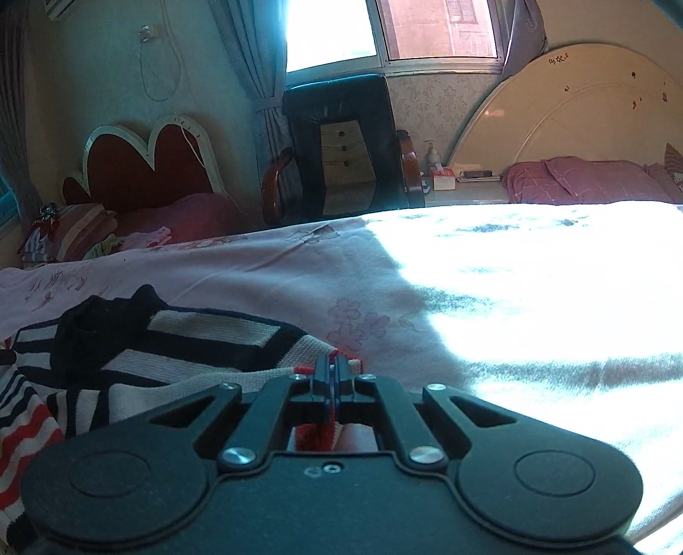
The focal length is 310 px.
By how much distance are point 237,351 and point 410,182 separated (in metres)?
0.978

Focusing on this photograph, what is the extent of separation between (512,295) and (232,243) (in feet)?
0.815

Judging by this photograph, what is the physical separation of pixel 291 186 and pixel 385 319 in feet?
4.158

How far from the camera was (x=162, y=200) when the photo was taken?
153.7 cm

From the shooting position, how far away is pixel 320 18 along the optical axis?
3.393ft

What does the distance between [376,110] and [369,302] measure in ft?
4.005

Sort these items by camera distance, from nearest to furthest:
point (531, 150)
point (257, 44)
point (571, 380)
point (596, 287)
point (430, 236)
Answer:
1. point (571, 380)
2. point (596, 287)
3. point (430, 236)
4. point (257, 44)
5. point (531, 150)

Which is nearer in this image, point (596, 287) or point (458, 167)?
point (596, 287)

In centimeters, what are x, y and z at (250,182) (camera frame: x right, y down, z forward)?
(-42.4, -54.5, 150.6)

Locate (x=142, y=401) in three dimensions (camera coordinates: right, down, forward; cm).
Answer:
(-11.2, 6.5, 15.3)

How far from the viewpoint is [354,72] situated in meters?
1.186

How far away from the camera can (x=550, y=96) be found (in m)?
0.963

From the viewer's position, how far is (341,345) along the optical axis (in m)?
0.175

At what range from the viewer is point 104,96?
4.076 feet

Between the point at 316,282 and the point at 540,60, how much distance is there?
4.836ft

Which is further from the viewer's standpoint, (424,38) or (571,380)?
(424,38)

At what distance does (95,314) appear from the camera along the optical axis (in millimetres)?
244

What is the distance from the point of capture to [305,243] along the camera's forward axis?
10.65 inches

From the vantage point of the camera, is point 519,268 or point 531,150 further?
point 531,150

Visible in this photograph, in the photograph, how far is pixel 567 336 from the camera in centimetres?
14.0

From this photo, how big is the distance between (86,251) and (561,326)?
1833 millimetres

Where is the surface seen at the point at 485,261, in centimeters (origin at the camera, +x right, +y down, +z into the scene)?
(10.8, -2.1, 20.8)

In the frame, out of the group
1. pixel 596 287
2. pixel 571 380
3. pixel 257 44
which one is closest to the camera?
pixel 571 380
